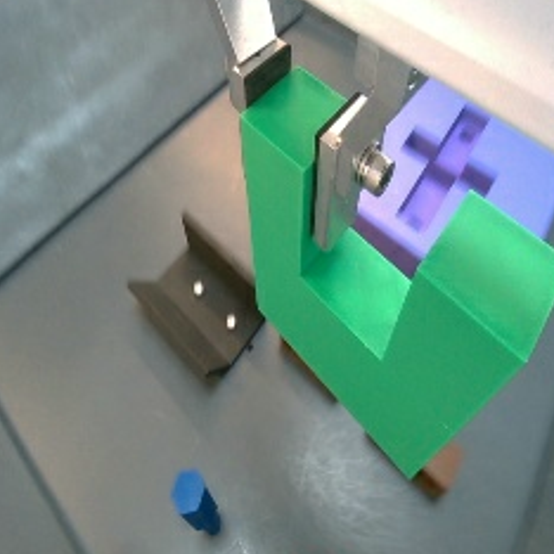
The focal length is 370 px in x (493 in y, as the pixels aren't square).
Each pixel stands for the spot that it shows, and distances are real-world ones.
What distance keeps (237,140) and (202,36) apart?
0.151 m

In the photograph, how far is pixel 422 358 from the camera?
116mm

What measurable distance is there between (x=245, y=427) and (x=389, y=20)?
0.328 metres

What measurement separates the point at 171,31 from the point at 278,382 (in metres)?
0.423

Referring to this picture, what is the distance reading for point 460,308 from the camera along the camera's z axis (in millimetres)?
95

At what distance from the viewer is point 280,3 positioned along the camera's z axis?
645 millimetres

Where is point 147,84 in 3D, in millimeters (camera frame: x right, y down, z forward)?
(-185, -208, 525)

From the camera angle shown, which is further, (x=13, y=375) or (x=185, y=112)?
(x=185, y=112)

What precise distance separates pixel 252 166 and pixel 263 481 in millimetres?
263

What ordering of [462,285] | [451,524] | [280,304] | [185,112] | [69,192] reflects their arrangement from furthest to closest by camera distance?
[185,112], [69,192], [451,524], [280,304], [462,285]

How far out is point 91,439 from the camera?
1.163 ft

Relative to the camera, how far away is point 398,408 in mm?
143

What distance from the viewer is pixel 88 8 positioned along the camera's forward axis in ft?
1.589

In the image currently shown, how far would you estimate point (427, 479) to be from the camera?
322mm

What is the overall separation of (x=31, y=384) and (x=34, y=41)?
31.6 cm

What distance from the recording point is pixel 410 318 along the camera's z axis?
0.110 metres

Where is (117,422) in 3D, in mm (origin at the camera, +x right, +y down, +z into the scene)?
(-156, 107, 361)

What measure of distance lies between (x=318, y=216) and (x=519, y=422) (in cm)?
33.6

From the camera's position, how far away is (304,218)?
0.130 meters

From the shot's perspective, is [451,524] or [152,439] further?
[152,439]

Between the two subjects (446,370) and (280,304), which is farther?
(280,304)

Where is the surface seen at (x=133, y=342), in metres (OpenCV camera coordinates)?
(-0.154, 0.053, 0.398)

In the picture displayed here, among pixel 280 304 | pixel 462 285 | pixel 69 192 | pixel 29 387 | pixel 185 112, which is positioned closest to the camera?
pixel 462 285
